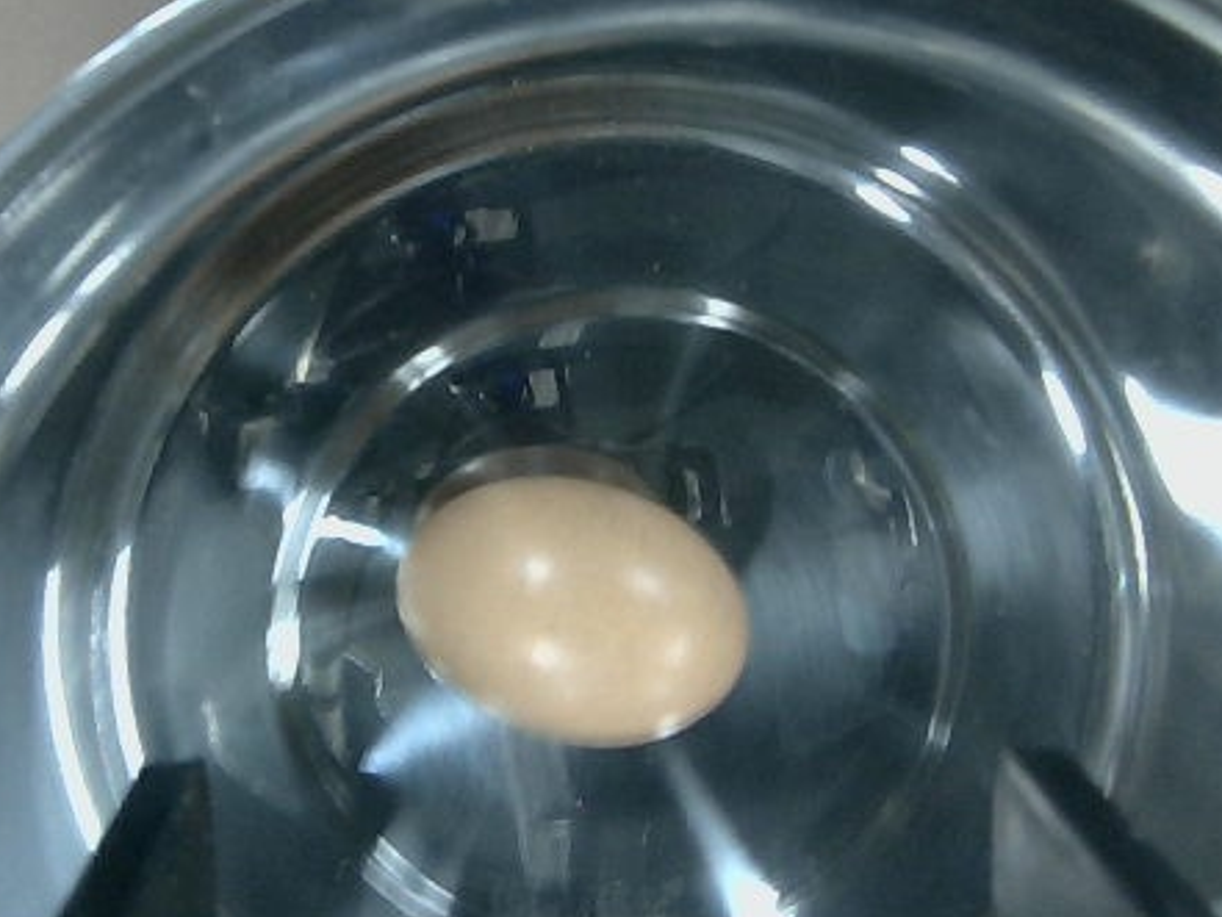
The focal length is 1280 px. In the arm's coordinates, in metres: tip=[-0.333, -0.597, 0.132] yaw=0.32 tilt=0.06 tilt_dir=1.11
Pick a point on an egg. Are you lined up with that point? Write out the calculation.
Egg: pixel (563, 599)
Spot straight below the gripper: (558, 658)
Gap right in the image ≈ 0.002 m
Gap up in the image ≈ 0.009 m
Image right, in the arm's axes = (cos(yaw), sin(yaw)) = (cos(0.32), sin(0.32)) = (0.949, 0.315)
Image up, in the arm's axes = (-sin(yaw), cos(yaw)) = (-0.315, 0.949)
Move = gap right × image right + gap up × image up = 0.002 × (0.949, 0.315) + 0.009 × (-0.315, 0.949) = (-0.001, 0.009) m
Goal = tip + move = (-0.333, -0.597) + (-0.001, 0.009) = (-0.334, -0.588) m
Distance to move = √((-0.001)² + 0.009²) = 0.009 m
Lined up (within 0.02 m)? 0.009 < 0.02, so yes
